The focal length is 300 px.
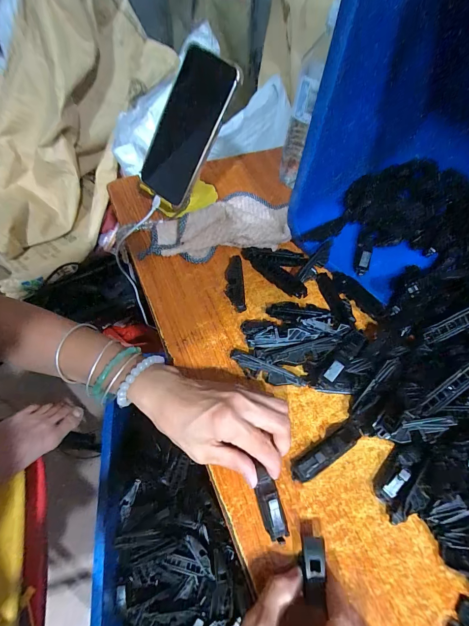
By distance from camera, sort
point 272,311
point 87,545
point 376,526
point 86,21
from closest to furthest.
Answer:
point 376,526, point 272,311, point 86,21, point 87,545

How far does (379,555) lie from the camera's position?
0.25 m

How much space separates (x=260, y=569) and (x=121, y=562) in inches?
15.71

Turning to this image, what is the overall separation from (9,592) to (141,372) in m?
0.37

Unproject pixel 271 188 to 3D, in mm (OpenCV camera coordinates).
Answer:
(59, -201, 480)

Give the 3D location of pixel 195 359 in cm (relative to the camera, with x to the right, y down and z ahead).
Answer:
(-4.2, 5.0, 32.5)

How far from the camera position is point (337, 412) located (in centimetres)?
30.5

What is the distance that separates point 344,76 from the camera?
27.9cm

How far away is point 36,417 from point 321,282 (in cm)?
46.8

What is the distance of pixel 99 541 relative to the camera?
50.3 centimetres

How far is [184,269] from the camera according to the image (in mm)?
388

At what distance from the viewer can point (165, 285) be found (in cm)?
37.5

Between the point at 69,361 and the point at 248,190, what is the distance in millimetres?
363

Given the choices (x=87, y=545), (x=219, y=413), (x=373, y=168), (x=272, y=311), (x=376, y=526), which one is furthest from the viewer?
(x=87, y=545)

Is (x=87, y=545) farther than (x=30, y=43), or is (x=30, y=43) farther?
(x=87, y=545)

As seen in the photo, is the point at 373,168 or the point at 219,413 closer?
the point at 219,413

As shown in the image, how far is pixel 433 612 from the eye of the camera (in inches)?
9.04

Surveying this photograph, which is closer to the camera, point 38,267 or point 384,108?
point 384,108

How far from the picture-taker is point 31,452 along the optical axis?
425 mm

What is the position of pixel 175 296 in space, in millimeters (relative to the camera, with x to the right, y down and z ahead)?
(-73, -21, 368)

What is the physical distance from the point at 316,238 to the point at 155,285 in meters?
0.22

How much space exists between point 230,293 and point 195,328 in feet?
0.20

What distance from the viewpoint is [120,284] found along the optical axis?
72.1 centimetres
